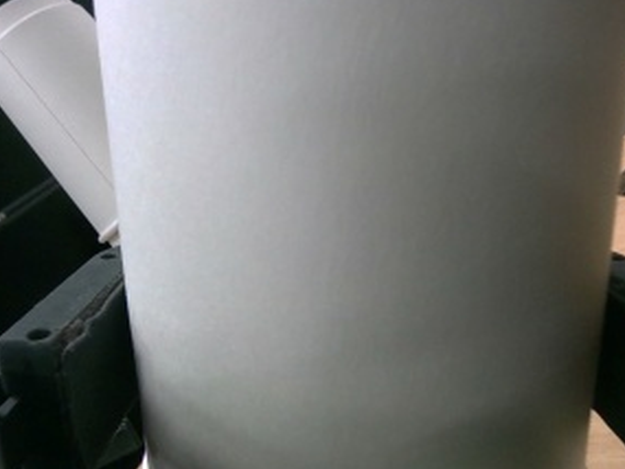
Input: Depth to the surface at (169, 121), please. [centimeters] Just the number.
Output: 5.5
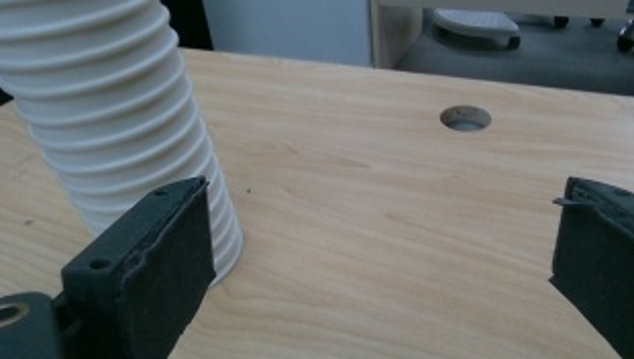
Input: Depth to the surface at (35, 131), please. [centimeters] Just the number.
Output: 22.3
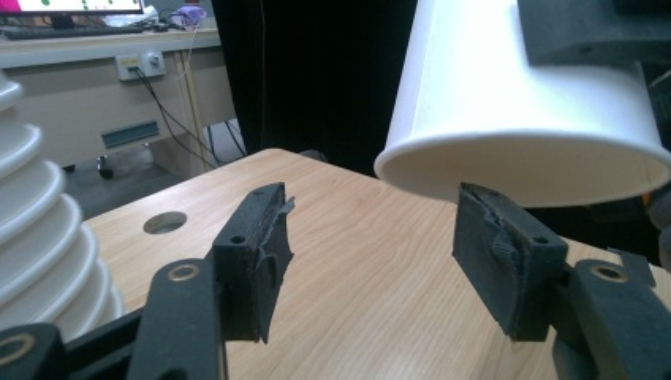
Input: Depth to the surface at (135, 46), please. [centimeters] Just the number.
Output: 125.9
